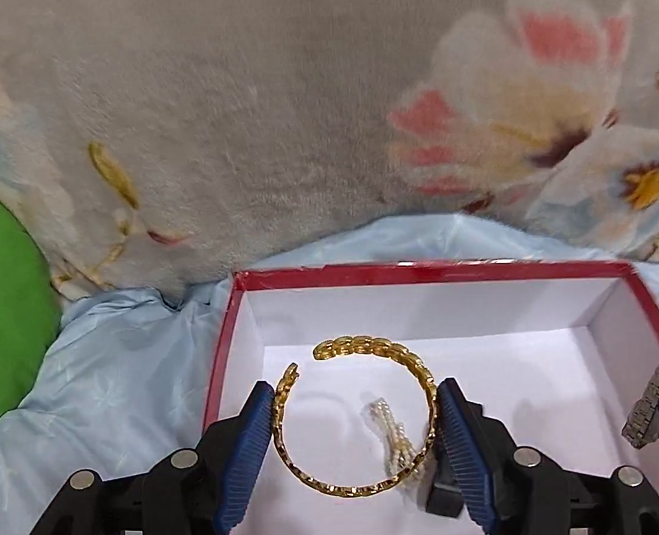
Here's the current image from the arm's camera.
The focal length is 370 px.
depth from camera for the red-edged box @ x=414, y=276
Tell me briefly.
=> Measured from the camera, the red-edged box @ x=414, y=276 is 0.252 metres away.
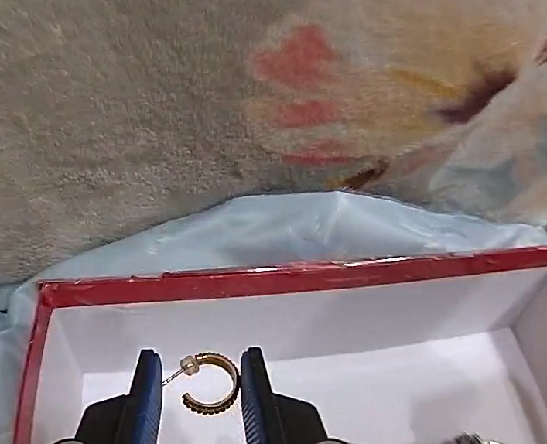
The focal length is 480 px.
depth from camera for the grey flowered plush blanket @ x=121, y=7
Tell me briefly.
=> Measured from the camera, the grey flowered plush blanket @ x=121, y=7 is 0.187 metres away.
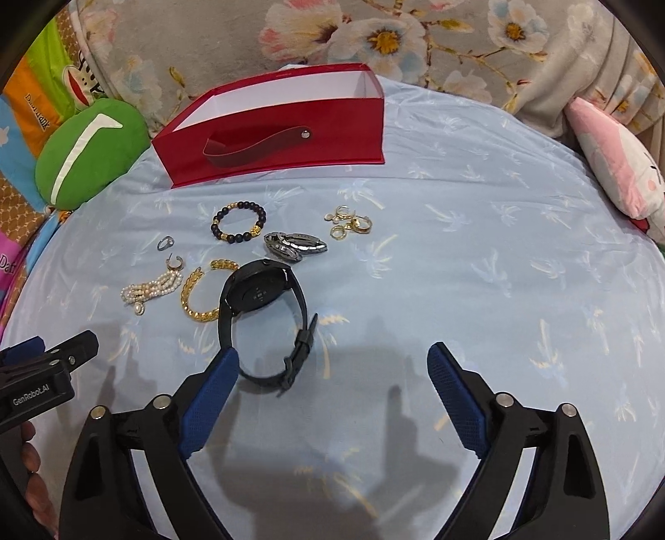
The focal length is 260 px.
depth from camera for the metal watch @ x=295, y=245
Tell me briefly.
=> Measured from the camera, the metal watch @ x=295, y=245 is 0.210 metres away.
